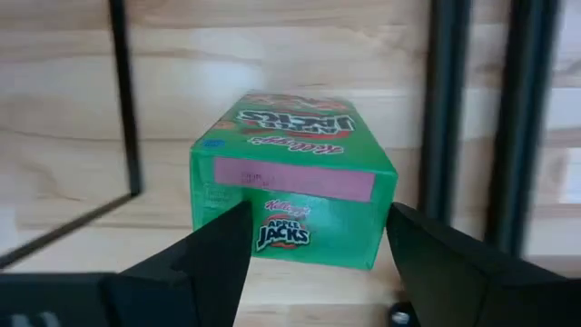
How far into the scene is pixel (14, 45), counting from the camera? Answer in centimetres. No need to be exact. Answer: Approx. 20 centimetres.
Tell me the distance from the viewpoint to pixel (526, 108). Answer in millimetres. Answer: Approx. 210 millimetres.
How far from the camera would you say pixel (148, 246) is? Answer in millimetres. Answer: Approx. 237 millimetres.
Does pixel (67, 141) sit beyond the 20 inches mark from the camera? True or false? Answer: False.
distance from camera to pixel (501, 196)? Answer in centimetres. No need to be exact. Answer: Approx. 22 centimetres.
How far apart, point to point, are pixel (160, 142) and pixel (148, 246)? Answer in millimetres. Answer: Approx. 87 millimetres.
